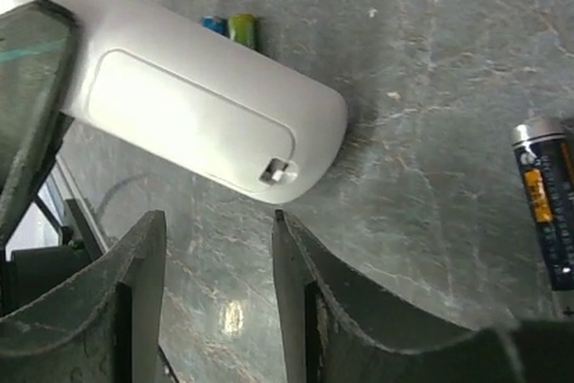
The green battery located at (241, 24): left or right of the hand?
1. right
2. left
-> 1. right
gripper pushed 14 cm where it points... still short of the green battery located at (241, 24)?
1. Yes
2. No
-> 2. No
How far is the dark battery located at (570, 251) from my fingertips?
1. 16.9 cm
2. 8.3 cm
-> 2. 8.3 cm
